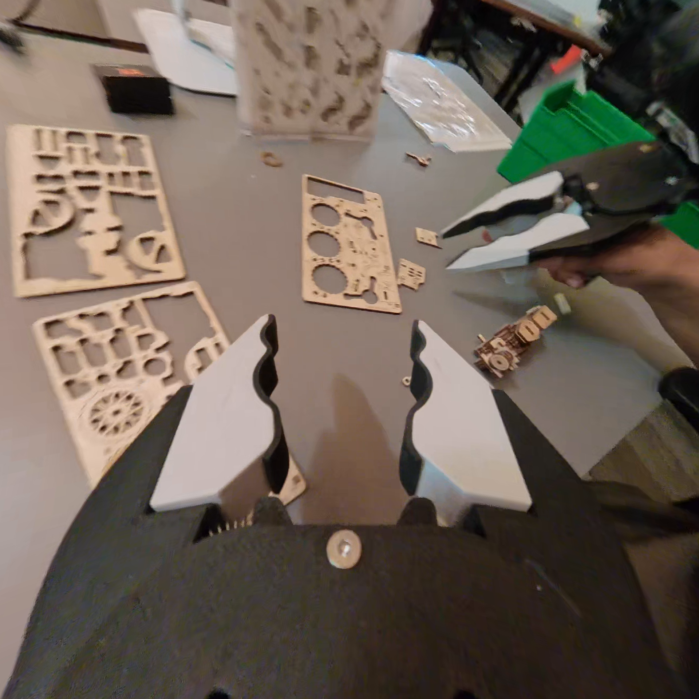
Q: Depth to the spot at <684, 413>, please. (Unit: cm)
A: 32.7 centimeters
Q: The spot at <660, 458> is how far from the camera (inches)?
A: 53.3 inches
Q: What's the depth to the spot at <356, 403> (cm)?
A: 21.5 centimeters
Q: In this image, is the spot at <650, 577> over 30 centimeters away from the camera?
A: nope
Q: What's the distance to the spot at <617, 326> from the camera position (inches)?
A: 14.8 inches
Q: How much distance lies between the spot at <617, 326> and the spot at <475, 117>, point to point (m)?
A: 0.456 meters
